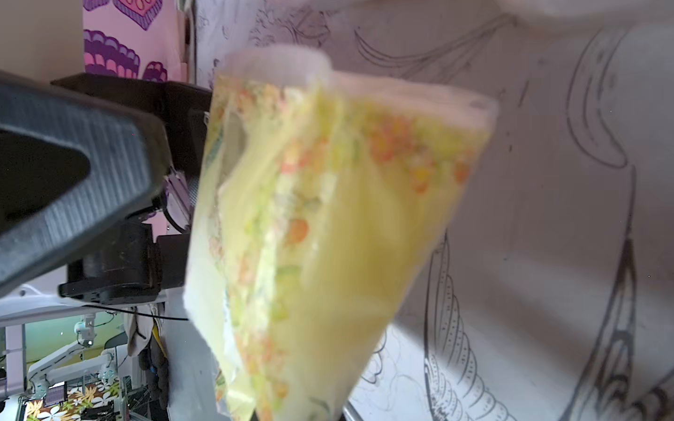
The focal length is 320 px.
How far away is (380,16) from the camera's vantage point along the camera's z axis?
17.8cm

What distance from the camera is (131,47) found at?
524 millimetres

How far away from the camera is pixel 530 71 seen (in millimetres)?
122

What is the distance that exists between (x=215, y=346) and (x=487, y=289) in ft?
0.346

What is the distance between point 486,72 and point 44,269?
0.519 ft

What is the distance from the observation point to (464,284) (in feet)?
0.458

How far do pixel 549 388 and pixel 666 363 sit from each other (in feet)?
0.103

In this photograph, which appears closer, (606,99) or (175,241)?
(606,99)

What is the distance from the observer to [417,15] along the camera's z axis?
0.159 metres

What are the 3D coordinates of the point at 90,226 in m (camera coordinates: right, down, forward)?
(-0.057, 0.003, 0.067)

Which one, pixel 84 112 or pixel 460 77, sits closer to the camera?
pixel 84 112

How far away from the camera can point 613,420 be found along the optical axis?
10.4 centimetres

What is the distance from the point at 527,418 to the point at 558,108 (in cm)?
10.2

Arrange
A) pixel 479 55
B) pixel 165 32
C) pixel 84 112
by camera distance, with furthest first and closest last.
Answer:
pixel 165 32 > pixel 479 55 > pixel 84 112

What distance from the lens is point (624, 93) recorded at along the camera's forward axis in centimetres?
10.4

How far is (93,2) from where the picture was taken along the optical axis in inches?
18.81

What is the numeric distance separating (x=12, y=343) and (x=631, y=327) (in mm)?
971

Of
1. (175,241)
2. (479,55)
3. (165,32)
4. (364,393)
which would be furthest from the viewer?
(165,32)

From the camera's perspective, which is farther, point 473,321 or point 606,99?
point 473,321

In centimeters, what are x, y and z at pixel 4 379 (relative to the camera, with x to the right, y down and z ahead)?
(-74.2, 35.2, 59.8)

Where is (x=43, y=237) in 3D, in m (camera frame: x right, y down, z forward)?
(-0.069, 0.006, 0.065)

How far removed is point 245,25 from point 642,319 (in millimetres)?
343

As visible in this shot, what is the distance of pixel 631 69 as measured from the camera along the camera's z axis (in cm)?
10.3
